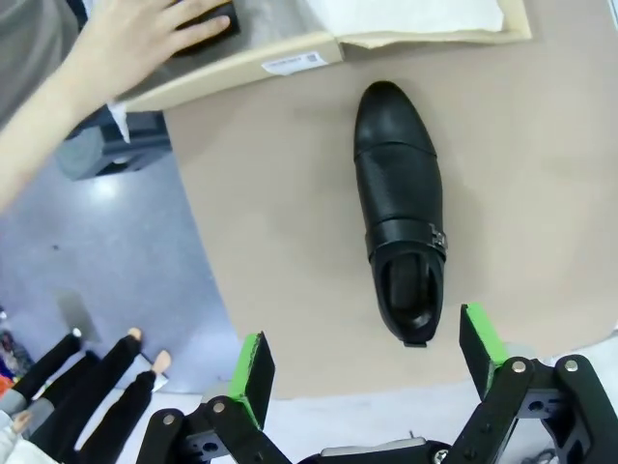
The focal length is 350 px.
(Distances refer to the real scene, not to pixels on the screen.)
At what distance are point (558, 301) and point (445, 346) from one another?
0.180 m

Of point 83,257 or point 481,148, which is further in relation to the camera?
point 83,257

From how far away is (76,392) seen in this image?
48.96 inches

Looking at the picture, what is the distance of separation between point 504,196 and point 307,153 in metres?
0.238

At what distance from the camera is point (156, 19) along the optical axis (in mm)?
246

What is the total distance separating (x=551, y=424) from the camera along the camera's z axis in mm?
78

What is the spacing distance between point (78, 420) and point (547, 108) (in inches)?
71.19

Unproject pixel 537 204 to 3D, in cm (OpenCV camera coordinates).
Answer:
(27.7, -4.1, 36.7)

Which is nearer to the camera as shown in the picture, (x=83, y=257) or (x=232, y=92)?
(x=232, y=92)

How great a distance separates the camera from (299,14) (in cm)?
33.0

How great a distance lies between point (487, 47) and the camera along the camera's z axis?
1.039 feet

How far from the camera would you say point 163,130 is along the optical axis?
122.3cm

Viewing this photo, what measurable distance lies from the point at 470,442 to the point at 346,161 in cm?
34.7

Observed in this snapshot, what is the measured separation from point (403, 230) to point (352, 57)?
7.68 inches

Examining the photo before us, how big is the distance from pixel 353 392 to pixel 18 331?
3.008 m

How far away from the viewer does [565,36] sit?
28.9cm

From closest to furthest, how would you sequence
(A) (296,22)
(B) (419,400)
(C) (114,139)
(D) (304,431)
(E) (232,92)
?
(A) (296,22) < (E) (232,92) < (C) (114,139) < (B) (419,400) < (D) (304,431)

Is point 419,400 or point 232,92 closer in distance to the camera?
point 232,92

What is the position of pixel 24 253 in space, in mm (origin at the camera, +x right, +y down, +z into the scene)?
(-1896, 104, 1765)

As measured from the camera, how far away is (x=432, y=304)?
343 millimetres

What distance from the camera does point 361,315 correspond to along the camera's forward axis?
449 mm

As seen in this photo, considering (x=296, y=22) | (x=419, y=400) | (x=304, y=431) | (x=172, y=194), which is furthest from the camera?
(x=304, y=431)

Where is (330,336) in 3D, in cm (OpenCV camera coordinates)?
(2.6, 13.5, 46.6)
